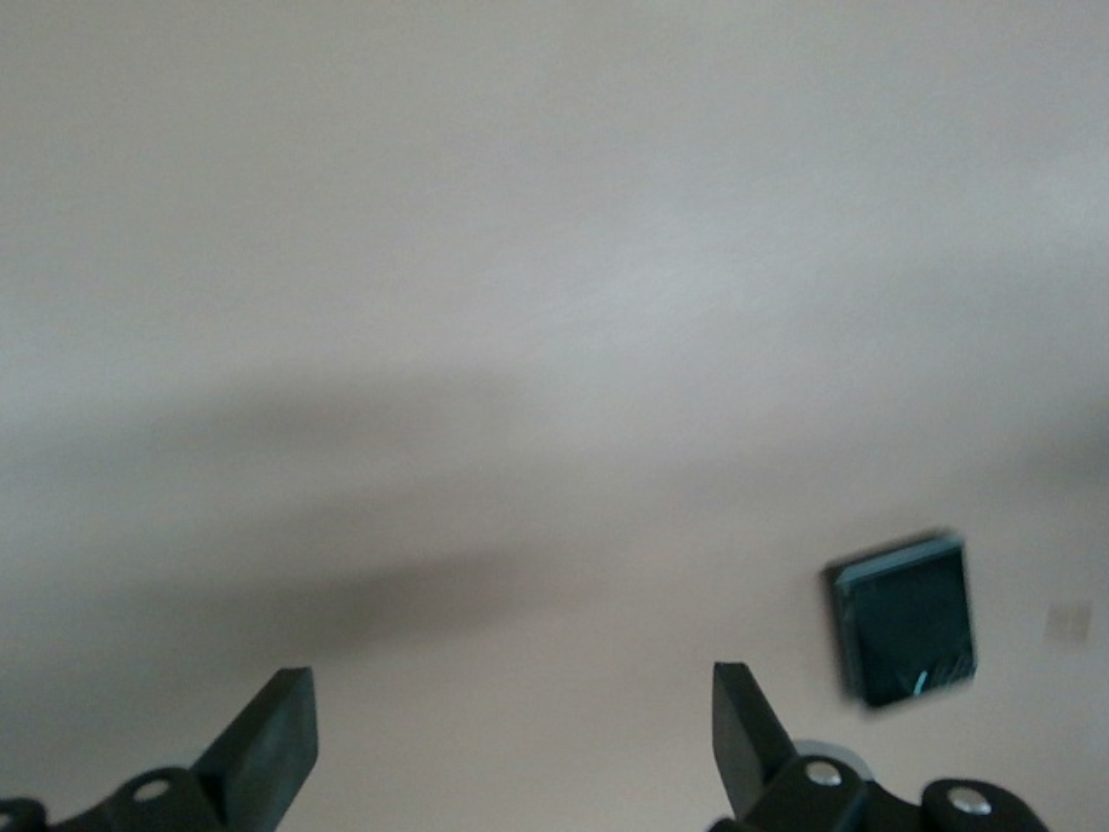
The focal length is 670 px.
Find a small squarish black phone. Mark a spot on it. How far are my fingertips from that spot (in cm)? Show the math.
Where the fingertips would meet: pixel (517, 677), depth: about 16.4 cm
Small squarish black phone: pixel (901, 617), depth: about 34.6 cm
Ahead = object depth - fingertip depth = 34.6 - 16.4 = 18.2 cm
Right of the fingertips: about 18.8 cm
Down from the fingertips: about 3.8 cm
Total distance = sqrt(ahead^2 + right^2 + down^2) = sqrt(18.2^2 + 18.8^2 + 3.8^2) = 26.4 cm
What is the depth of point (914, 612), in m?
0.346
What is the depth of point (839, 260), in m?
0.328
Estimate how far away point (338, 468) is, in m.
0.301
